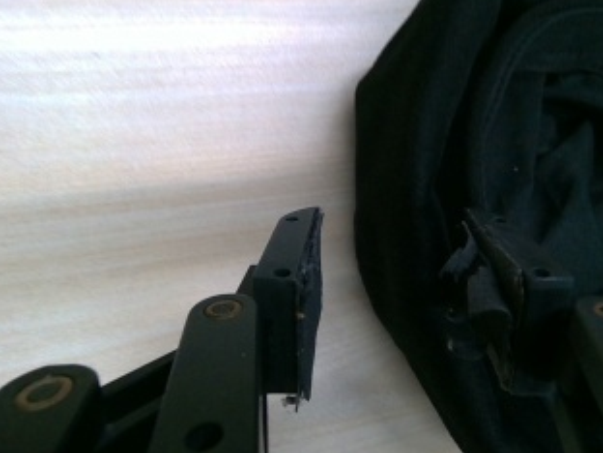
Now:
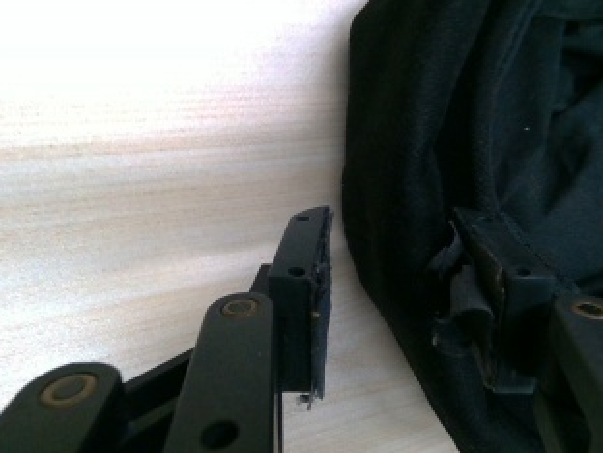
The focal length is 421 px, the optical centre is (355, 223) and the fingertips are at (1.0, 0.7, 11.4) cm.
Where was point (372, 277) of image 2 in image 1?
[387, 306]
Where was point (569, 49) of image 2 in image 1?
[549, 98]
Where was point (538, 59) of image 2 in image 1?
[521, 108]
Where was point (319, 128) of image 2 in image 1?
[331, 179]
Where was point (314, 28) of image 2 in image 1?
[322, 93]
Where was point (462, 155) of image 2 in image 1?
[458, 195]
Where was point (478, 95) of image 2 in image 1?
[469, 142]
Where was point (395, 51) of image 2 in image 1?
[392, 110]
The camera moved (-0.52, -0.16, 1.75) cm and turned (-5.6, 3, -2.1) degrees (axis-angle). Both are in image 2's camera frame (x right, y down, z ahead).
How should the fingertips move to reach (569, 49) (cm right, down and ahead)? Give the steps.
Match in image 1: (549, 98)
Lens distortion: small
With the camera's turn undone = (549, 98) rotated by (5.6, -3, 2.1) degrees = (534, 62)
Parallax in x = 534 - 569 = -35 px
Pixels from centre = 534 - 355 = 179 px
Depth = (focal length * move right - pixels from centre * move ahead) / parallax = (421 * (-0.52) - 179 * 1.75) / (-35) = (-218.92 - 313.25) / (-35) = -532.17 / (-35) = 15.2 cm
Right of the camera = (x - centre x) * depth / focal length = (569 - 355) * 15.2 / 421 = 7.7 cm
Down from the camera = (y - centre y) * depth / focal length = (49 - 223) * 15.2 / 421 = -6.3 cm
Offset = (right, down, depth) - fingertips = (7.7, -6.3, 15.2) - (1.0, 0.7, 11.4) = (6.7, -7.0, 3.8) cm
If I closed now, would that point be between the fingertips? no
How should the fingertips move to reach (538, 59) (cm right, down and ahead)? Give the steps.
Match in image 1: (521, 108)
Lens distortion: small
With the camera's turn undone = (521, 108) rotated by (5.6, -3, 2.1) degrees = (506, 71)
Parallax in x = 506 - 538 = -32 px
Pixels from centre = 506 - 355 = 151 px
Depth = (focal length * move right - pixels from centre * move ahead) / parallax = (421 * (-0.52) - 151 * 1.75) / (-32) = (-218.92 - 264.25) / (-32) = -483.17 / (-32) = 15.1 cm
Right of the camera = (x - centre x) * depth / focal length = (538 - 355) * 15.1 / 421 = 6.6 cm
Down from the camera = (y - centre y) * depth / focal length = (59 - 223) * 15.1 / 421 = -5.9 cm
Offset = (right, down, depth) - fingertips = (6.6, -5.9, 15.1) - (1.0, 0.7, 11.4) = (5.6, -6.6, 3.7) cm
If I closed now, would that point be between the fingertips? no
